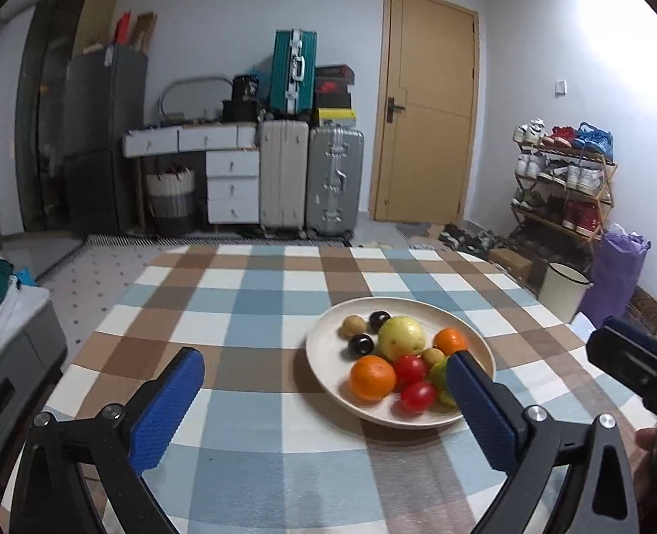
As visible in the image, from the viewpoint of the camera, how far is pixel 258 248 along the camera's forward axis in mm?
555

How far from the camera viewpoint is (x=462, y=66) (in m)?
1.92

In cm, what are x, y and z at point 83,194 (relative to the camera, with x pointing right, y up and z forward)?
(-178.0, 52.4, 150.7)

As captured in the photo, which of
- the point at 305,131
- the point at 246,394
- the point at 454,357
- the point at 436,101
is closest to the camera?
the point at 454,357

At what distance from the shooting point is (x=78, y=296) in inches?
39.92

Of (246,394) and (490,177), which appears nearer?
(246,394)

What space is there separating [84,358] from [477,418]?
0.35m

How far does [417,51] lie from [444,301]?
94.06 inches

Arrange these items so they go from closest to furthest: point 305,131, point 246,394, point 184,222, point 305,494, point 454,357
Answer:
1. point 454,357
2. point 305,494
3. point 246,394
4. point 305,131
5. point 184,222

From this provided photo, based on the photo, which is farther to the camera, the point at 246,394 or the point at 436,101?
the point at 436,101

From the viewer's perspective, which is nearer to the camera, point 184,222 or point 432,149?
point 184,222

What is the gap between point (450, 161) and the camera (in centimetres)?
230.7

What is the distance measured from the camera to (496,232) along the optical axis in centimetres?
212.2

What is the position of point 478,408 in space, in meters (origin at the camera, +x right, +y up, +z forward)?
(0.049, -0.046, 0.078)

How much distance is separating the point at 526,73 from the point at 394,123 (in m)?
1.21

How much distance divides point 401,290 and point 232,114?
1688mm

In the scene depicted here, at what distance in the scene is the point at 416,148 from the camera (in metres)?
2.23

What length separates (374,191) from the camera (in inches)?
92.84

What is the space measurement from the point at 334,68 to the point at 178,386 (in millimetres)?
2084

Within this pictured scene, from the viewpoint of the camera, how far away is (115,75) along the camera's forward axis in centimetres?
121.9

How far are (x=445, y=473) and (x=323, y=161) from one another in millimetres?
1756

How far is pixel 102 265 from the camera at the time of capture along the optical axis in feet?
4.33

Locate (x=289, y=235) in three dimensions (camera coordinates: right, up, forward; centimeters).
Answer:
(-25.6, 20.7, 190.0)
